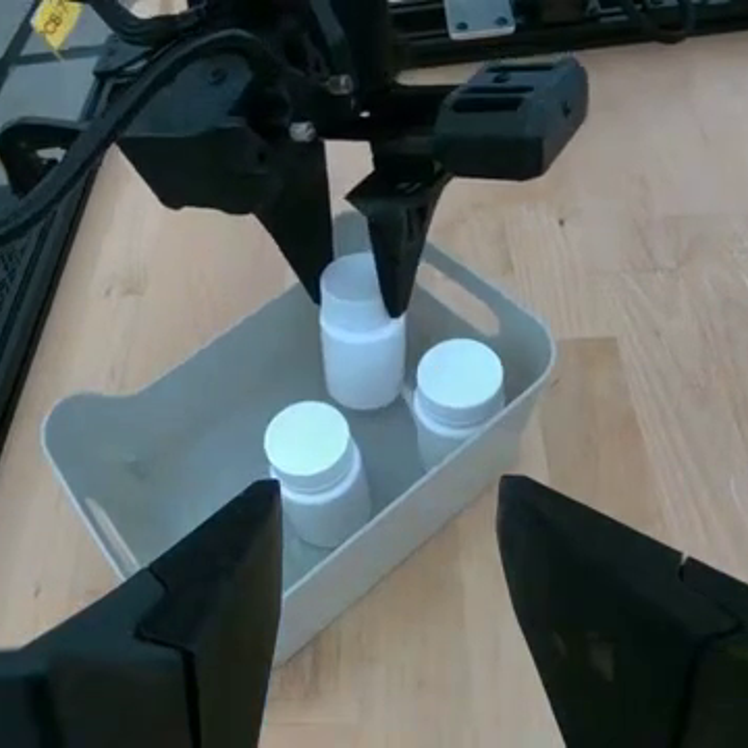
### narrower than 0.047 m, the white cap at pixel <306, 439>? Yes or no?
Yes

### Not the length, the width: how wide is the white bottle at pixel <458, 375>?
~0.045 m

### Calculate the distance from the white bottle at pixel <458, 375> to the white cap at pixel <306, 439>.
~0.068 m

